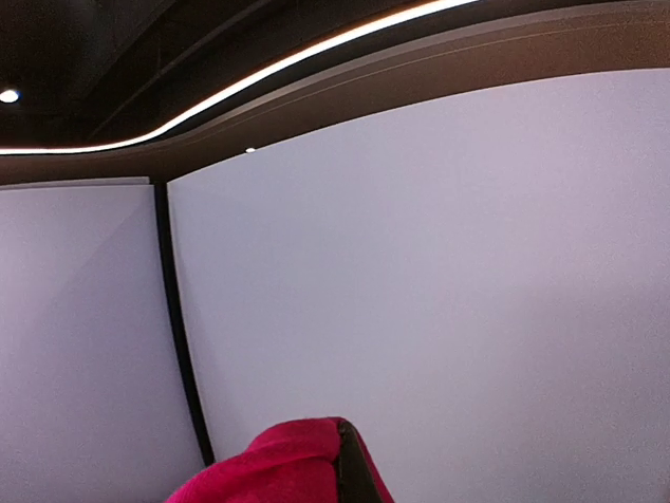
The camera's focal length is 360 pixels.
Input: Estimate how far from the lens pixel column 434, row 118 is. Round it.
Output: 51 cm
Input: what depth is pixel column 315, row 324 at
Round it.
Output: 70 cm
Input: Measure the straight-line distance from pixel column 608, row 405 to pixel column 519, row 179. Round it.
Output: 36 cm
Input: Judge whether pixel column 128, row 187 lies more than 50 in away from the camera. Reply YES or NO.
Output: NO
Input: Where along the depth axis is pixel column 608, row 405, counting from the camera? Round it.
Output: 39 cm
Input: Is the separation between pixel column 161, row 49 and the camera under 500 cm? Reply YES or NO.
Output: YES
